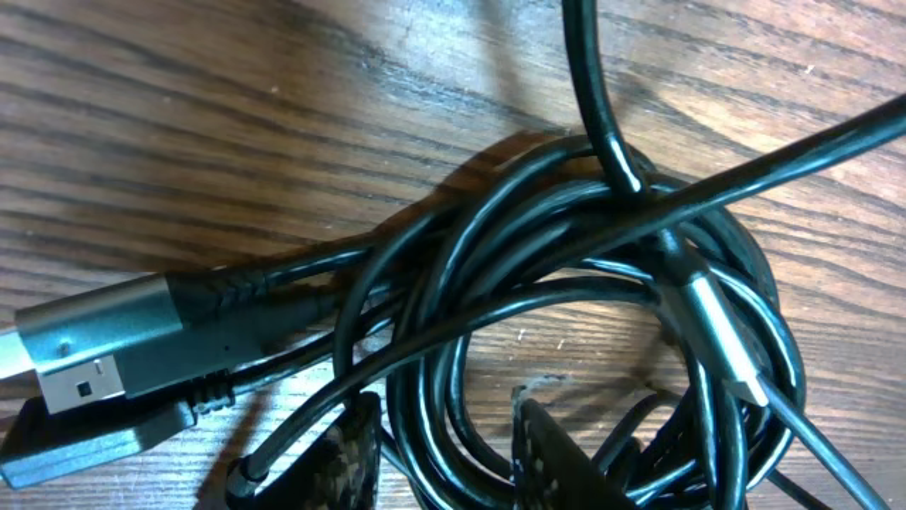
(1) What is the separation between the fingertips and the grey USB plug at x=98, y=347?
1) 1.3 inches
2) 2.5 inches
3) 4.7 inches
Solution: 2
